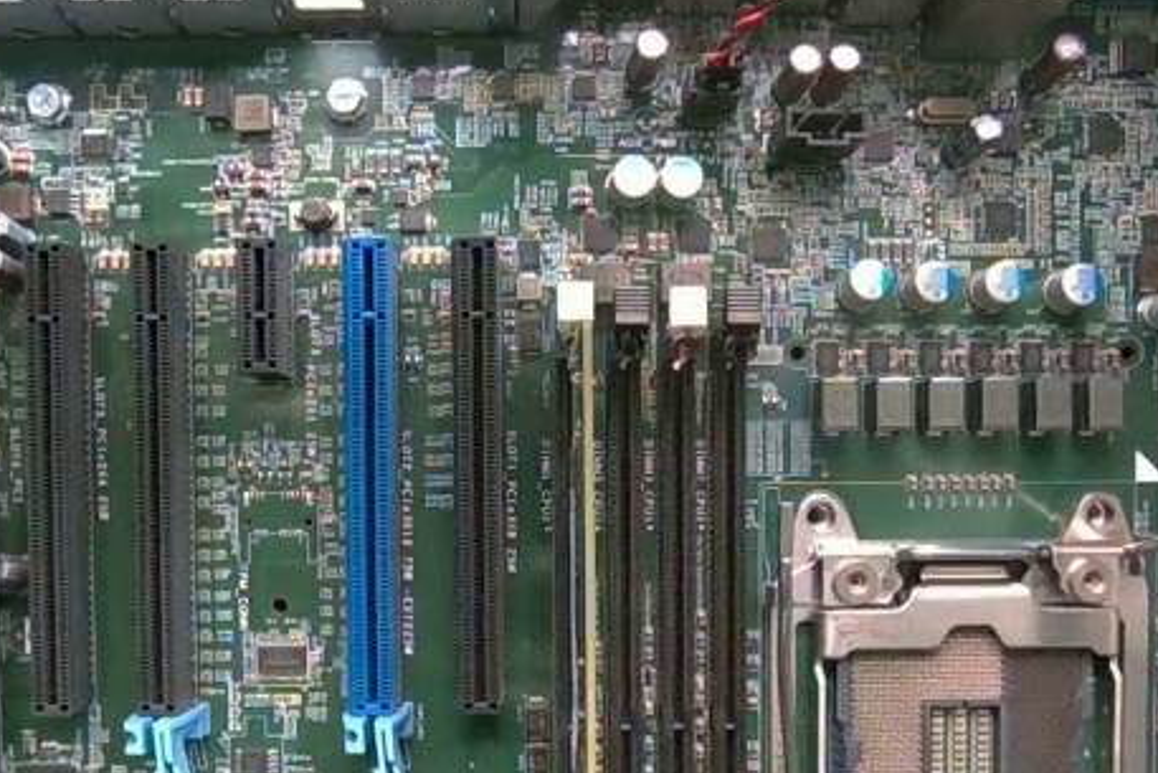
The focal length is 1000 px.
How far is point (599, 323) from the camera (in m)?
0.189
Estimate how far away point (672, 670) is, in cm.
19.8
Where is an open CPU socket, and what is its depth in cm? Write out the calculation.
Pixel: (964, 741)
Endpoints: (783, 748), (1152, 736)
Apparent size = sqrt((1152 - 783)**2 + (748 - 736)**2) = 369 px
True size ~ 7.5 cm
Distance = focal length * true size / apparent size = 1000 * 7.5 / 369 = 20.3 cm
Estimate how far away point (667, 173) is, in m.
0.190
